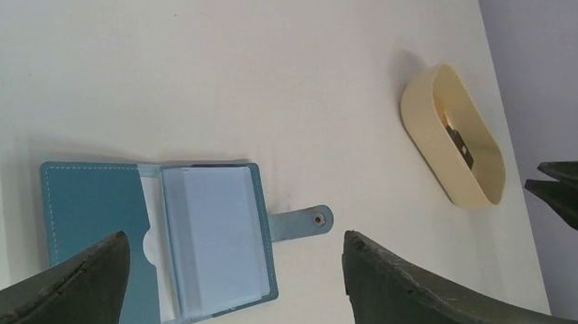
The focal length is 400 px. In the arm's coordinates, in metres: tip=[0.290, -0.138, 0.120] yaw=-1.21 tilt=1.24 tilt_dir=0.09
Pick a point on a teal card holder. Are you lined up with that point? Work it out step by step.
Teal card holder: pixel (189, 212)
Where the gripper would land, going straight down: (119, 265)
Gap right in the image: about 0.041 m
Gap up in the image: about 0.037 m
Image right, in the arm's axes = (cos(yaw), sin(yaw)) = (cos(-1.21), sin(-1.21)) = (0.353, -0.936)
Image up, in the arm's axes = (-sin(yaw), cos(yaw)) = (0.936, 0.353)
Move = gap right * image right + gap up * image up = 0.041 * (0.353, -0.936) + 0.037 * (0.936, 0.353) = (0.049, -0.025) m
Target = tip + move = (0.290, -0.138) + (0.049, -0.025) = (0.339, -0.163) m
Distance to move = sqrt(0.049^2 + (-0.025)^2) = 0.055 m
Lined up (within 0.02 m)? 0.055 >= 0.02, so no
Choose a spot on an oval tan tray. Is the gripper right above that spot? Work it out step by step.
Oval tan tray: pixel (464, 176)
Where the gripper would land, going straight down: (119, 265)
Gap right in the image: about 0.395 m
Gap up in the image: about 0.123 m
Image right, in the arm's axes = (cos(yaw), sin(yaw)) = (cos(-1.21), sin(-1.21)) = (0.353, -0.936)
Image up, in the arm's axes = (-sin(yaw), cos(yaw)) = (0.936, 0.353)
Move = gap right * image right + gap up * image up = 0.395 * (0.353, -0.936) + 0.123 * (0.936, 0.353) = (0.255, -0.326) m
Target = tip + move = (0.290, -0.138) + (0.255, -0.326) = (0.545, -0.464) m
Distance to move = sqrt(0.255^2 + (-0.326)^2) = 0.414 m
Lined up (within 0.02 m)? 0.414 >= 0.02, so no
